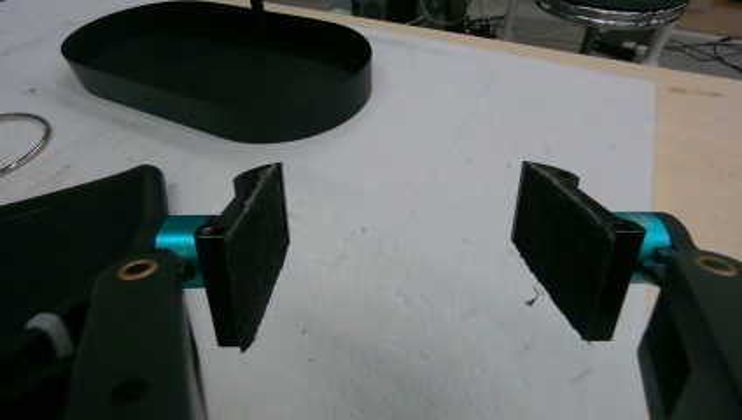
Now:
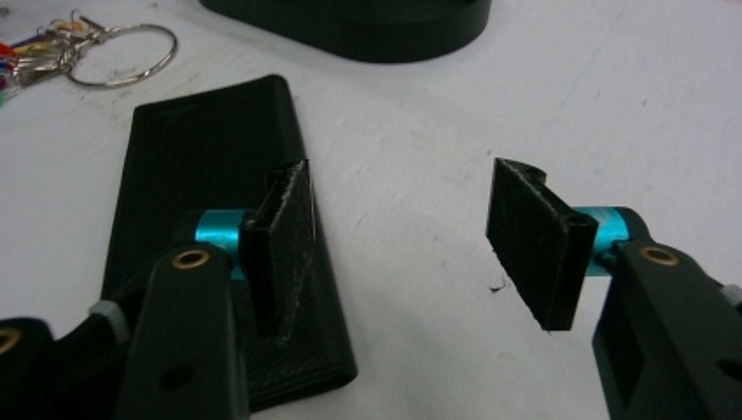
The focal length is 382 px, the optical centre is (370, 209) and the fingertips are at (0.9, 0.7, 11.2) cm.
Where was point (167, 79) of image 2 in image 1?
[32, 173]
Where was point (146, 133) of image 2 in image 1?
out of view
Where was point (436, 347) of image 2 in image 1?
out of view
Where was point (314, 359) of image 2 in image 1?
out of view
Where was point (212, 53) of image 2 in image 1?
[89, 141]
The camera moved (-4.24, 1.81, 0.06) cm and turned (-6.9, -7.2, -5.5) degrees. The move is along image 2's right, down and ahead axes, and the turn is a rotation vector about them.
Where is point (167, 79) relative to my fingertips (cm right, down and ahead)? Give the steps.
In image 1: (32, 173)
Lens distortion: small
With the camera's turn undone = (32, 173) rotated by (6.9, 7.2, 5.5) degrees = (110, 104)
Parallax in x = 110 − 167 = -57 px
Pixels from centre = 110 − 370 = -260 px
Depth = (focal length × move right − pixels from centre × move ahead) ÷ parallax = (382 × (-4.24) − (-260) × 0.06) ÷ (-57) = (-1619.68 − (-15.6)) ÷ (-57) = -1604.08 ÷ (-57) = 28.1 cm
Right of the camera ≈ -15.1 cm
Down from the camera ≈ -9.7 cm
Offset = (right, down, depth) − fingertips = (-15.1, -9.7, 28.1) − (0.9, 0.7, 11.2) = (-16.0, -10.4, 16.9) cm
If I closed now, would that point be between the fingertips? no
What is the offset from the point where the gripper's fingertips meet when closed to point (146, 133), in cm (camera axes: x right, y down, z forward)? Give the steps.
In image 1: out of view, so can't triangulate
Depth by eye ≈ 21.3 cm
Right of the camera ≈ -12.7 cm
Down from the camera ≈ -4.3 cm
Offset = (right, down, depth) − fingertips = (-12.7, -4.3, 21.3) − (0.9, 0.7, 11.2) = (-13.6, -5.0, 10.1) cm
If I closed now, would that point be between the fingertips? no
